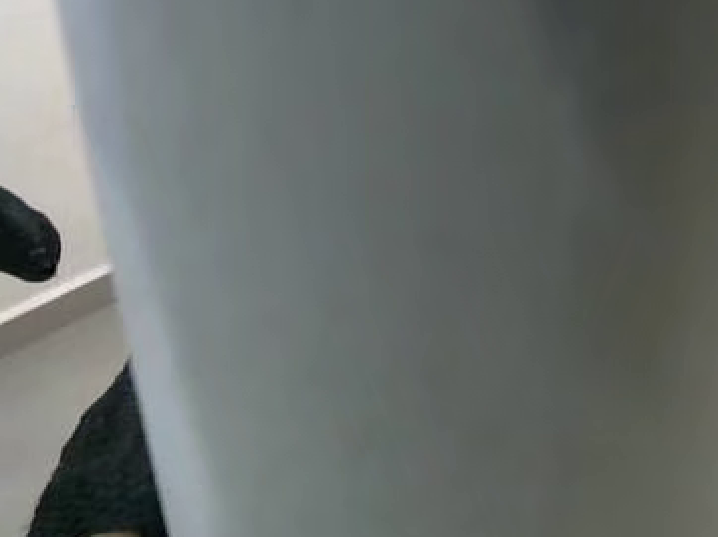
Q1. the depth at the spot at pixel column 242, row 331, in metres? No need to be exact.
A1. Around 0.06 metres

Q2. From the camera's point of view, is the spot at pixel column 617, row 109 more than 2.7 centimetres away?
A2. Yep

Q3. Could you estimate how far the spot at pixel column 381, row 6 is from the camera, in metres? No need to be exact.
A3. Around 0.04 metres

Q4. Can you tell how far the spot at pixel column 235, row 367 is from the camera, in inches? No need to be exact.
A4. Around 2 inches

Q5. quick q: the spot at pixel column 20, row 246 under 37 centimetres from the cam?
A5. Yep

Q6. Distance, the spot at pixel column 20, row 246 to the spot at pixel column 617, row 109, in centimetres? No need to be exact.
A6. Around 26 centimetres

